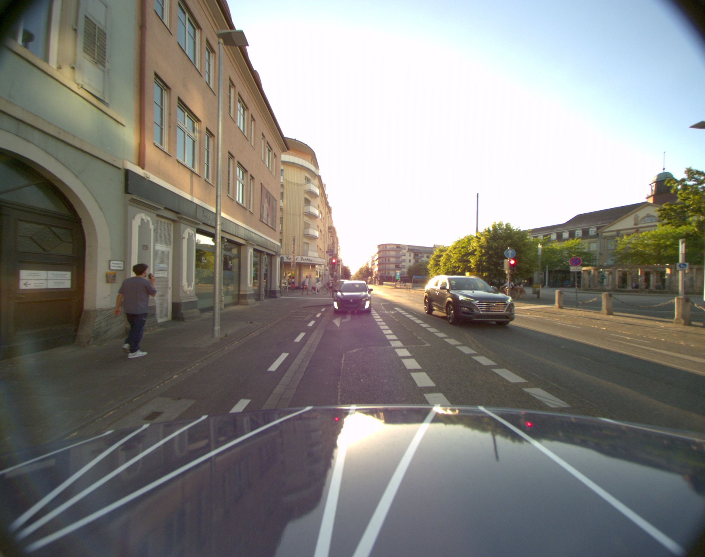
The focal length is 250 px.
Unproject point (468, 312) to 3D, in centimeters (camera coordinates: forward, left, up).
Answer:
(754, -349, -94)

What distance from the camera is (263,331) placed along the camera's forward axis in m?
7.51

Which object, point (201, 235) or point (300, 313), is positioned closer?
point (201, 235)

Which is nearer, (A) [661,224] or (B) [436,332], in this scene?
(B) [436,332]

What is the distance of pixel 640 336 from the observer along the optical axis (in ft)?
27.2

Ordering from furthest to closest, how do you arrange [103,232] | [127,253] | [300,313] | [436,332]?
[300,313]
[436,332]
[127,253]
[103,232]

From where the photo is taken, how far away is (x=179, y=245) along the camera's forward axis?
7432 millimetres

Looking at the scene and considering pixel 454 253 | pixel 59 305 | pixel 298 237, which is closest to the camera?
pixel 59 305

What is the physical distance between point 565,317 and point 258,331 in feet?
44.9

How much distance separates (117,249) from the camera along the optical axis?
5.53 meters

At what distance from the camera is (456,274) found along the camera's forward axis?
32.5 metres

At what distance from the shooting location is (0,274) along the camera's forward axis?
3885 millimetres

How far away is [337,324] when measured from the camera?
9237 mm

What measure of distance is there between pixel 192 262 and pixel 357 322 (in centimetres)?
603

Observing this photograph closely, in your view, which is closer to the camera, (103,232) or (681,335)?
(103,232)

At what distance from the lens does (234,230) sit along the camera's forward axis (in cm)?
1095

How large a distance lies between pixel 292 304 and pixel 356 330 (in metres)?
7.50

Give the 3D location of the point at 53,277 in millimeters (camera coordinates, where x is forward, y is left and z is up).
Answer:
(4567, 5541, 75)

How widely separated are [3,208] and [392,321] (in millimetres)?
9423

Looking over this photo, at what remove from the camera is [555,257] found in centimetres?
6138

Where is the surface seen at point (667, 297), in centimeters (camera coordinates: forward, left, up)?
(2529, -3199, -170)

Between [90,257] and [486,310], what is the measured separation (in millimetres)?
9936

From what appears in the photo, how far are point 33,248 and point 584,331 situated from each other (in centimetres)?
1527
